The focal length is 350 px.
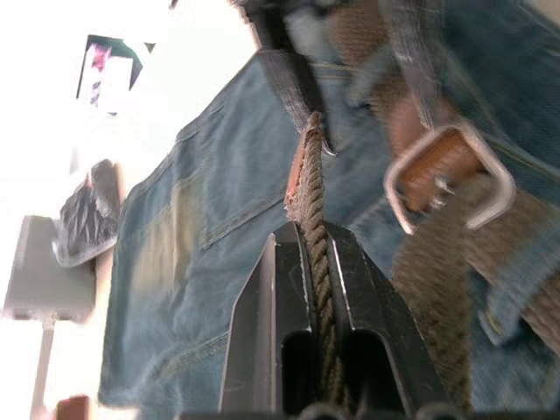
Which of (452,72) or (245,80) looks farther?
(245,80)

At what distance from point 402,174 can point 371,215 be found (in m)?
0.055

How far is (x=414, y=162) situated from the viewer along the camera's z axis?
0.436 ft

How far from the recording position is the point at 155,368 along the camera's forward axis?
12.44 inches

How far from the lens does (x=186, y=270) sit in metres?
0.320

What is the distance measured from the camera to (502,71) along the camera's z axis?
158 mm

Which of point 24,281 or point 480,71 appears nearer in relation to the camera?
point 480,71

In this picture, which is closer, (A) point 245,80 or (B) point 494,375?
(B) point 494,375

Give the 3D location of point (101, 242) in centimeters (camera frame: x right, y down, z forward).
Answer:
(-25.2, 4.8, 48.8)

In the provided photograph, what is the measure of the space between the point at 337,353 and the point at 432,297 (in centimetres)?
3.4

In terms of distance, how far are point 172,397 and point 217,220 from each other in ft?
0.491

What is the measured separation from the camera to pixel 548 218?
11.1cm

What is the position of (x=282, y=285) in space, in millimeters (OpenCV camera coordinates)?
(1, 14, 64)

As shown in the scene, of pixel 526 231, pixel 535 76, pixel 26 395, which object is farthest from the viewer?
pixel 26 395

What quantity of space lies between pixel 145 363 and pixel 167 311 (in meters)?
0.058

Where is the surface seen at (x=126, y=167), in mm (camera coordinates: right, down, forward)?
(-253, -69, 573)

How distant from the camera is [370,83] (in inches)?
7.81

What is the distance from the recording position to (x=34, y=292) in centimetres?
47.8

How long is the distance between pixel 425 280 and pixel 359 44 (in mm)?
165

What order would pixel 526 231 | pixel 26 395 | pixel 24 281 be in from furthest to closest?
pixel 26 395, pixel 24 281, pixel 526 231

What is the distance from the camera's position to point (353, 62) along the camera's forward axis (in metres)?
0.207

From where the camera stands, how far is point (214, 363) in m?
0.253

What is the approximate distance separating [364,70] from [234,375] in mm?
190
